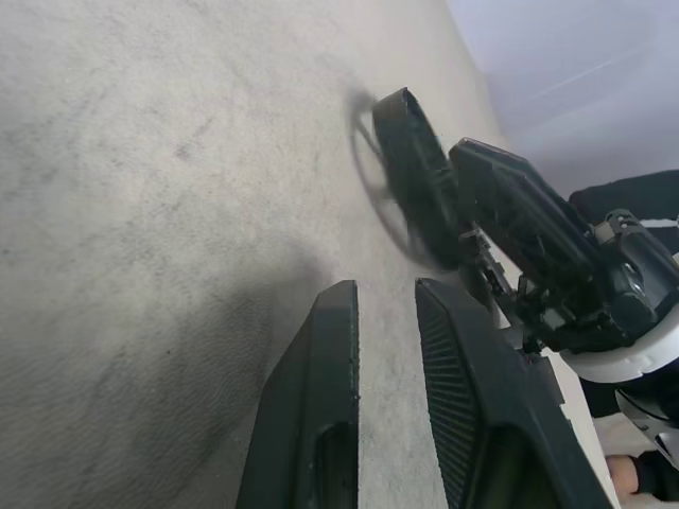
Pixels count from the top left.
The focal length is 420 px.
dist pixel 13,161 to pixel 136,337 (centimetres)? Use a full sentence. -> The 3D distance between pixel 13,161 and pixel 136,337 comes to 3.3 cm.
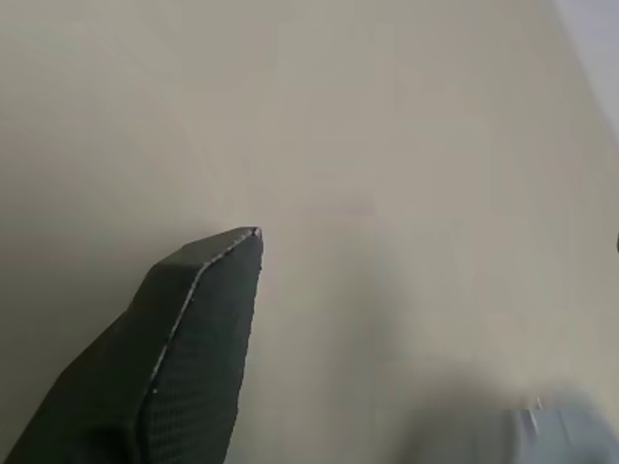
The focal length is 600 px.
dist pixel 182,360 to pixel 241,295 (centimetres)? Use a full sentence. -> The 3D distance between pixel 182,360 and pixel 241,295 comes to 2.3 cm.
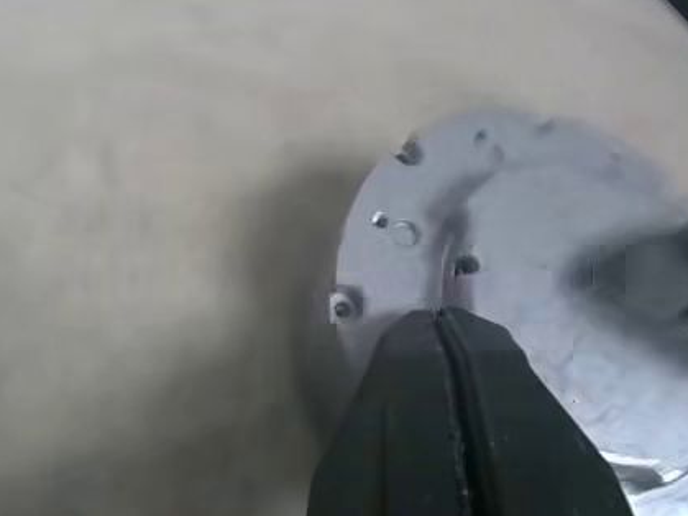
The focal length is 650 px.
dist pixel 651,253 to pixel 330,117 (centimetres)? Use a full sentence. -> The 3D distance between pixel 651,253 and pixel 330,117 comes to 8.7 cm.
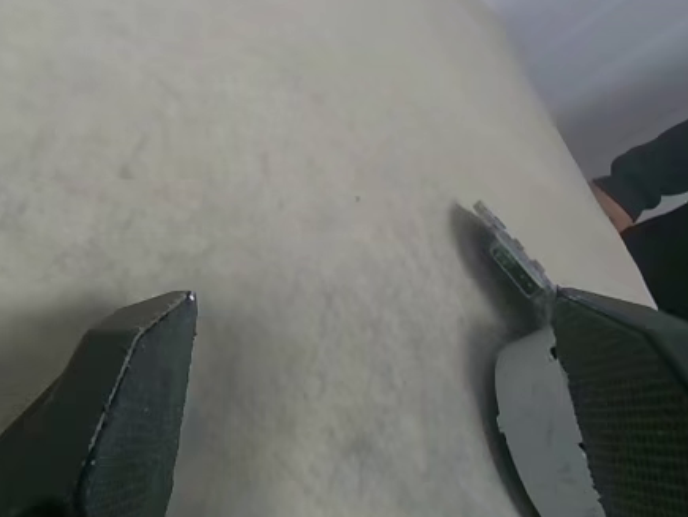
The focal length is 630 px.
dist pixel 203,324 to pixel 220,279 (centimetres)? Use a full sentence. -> The 3D distance between pixel 203,324 and pixel 220,279 comes to 1.4 cm.
